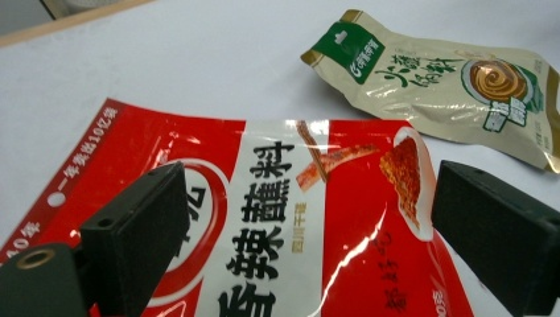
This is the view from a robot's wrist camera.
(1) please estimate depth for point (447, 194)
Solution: 9.0 cm
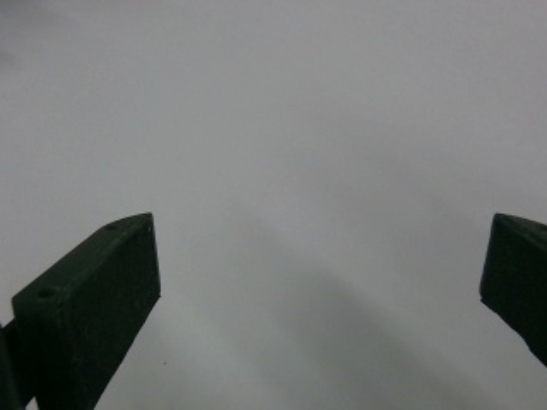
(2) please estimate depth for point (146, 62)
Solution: 23.4 cm
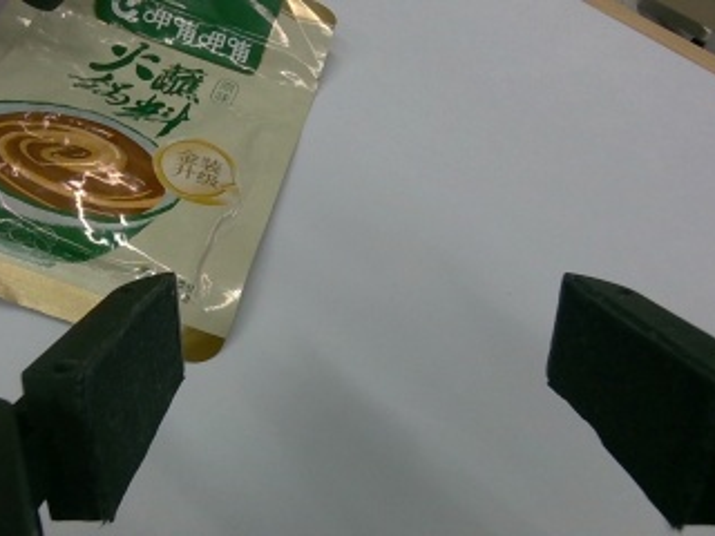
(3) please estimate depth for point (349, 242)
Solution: 17.6 cm
